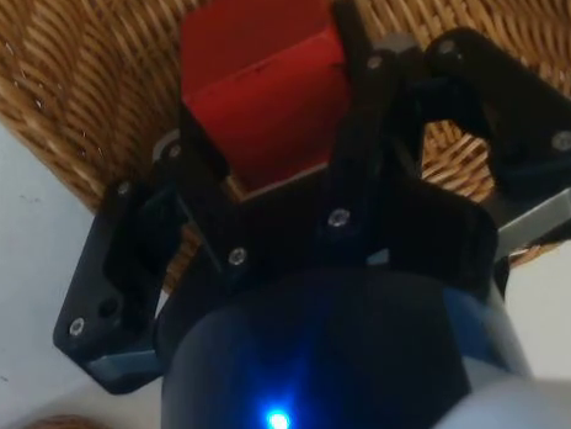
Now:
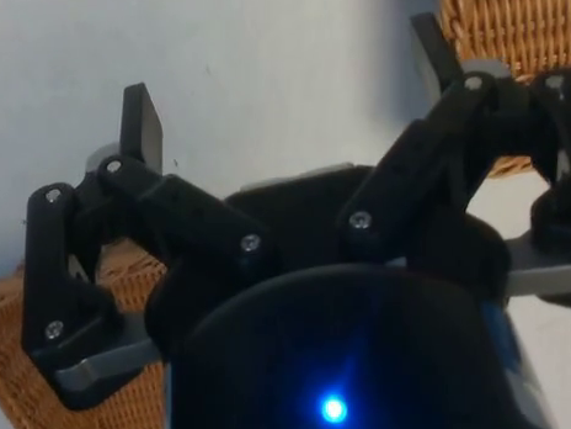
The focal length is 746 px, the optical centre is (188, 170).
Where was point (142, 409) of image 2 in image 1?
out of view
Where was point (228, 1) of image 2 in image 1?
out of view
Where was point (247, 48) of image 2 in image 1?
[3, 266]
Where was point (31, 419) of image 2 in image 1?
out of view
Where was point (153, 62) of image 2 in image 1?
out of view
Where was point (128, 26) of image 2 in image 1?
out of view
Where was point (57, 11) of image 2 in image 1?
out of view
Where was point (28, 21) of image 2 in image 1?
out of view
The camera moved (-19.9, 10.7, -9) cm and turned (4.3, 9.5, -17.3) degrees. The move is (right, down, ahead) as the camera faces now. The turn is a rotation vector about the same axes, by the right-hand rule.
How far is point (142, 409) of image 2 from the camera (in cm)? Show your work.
Same point in image 1: out of view, so can't triangulate
Depth by eye ≈ 61.3 cm
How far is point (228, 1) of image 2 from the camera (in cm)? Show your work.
Same point in image 1: out of view, so can't triangulate
Depth by eye ≈ 41.9 cm
